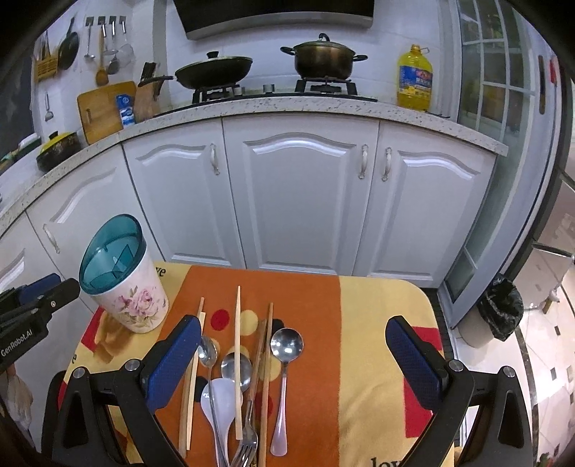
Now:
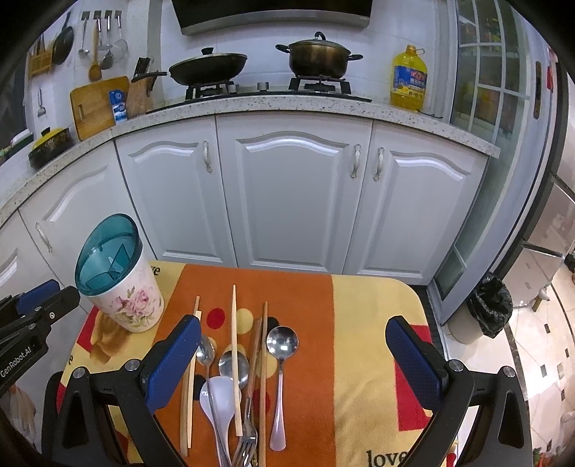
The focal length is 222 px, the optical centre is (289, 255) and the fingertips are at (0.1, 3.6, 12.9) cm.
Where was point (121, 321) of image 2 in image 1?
[124, 321]
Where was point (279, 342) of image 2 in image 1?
[283, 345]
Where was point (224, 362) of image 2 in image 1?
[227, 364]
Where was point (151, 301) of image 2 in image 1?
[155, 301]
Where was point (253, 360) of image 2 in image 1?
[256, 363]
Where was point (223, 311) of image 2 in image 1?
[228, 312]
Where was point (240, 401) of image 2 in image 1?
[242, 404]
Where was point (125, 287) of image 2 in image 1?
[128, 286]
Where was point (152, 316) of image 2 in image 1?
[156, 316]
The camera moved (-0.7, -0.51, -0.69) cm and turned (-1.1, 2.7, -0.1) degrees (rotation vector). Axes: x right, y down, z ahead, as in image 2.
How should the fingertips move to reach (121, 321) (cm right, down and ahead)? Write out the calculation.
Same point in image 1: (124, 321)
Lens distortion: too large to triangulate
Depth ≈ 23.8 cm
Right of the camera ≈ -23.8 cm
Down from the camera ≈ 9.4 cm
Offset = (right, down, depth) - fingertips = (-23.8, 9.4, 23.8) - (0.1, 3.6, 12.9) = (-23.9, 5.8, 10.9) cm
Would the fingertips close on that exact spot? no
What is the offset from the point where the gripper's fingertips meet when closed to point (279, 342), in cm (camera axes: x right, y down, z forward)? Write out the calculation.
Same point in image 1: (283, 345)
Lens distortion: small
Corrected for the turn = (283, 345) rotated by (1.1, -2.7, 0.1) degrees = (272, 340)
Shift in x = 272 - 279 = -7 px, too small to triangulate
Depth ≈ 25.9 cm
Right of the camera ≈ -1.3 cm
Down from the camera ≈ 10.8 cm
Offset = (right, down, depth) - fingertips = (-1.3, 10.8, 25.9) - (0.1, 3.6, 12.9) = (-1.4, 7.2, 13.0) cm
Would the fingertips close on that exact spot? no
